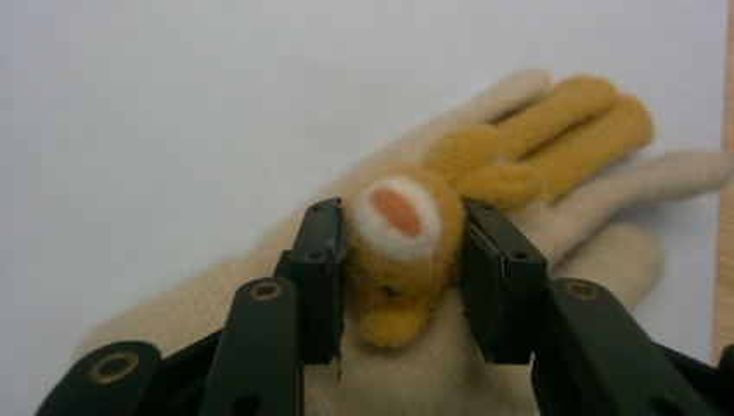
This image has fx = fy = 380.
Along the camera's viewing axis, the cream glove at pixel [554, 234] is 12 cm out.
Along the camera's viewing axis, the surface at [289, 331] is 6 cm out.
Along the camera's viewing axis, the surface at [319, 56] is 19 cm out.
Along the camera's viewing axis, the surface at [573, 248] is 13 cm out.
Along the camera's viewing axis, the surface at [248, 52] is 19 cm out.
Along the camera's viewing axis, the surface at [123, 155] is 16 cm out.
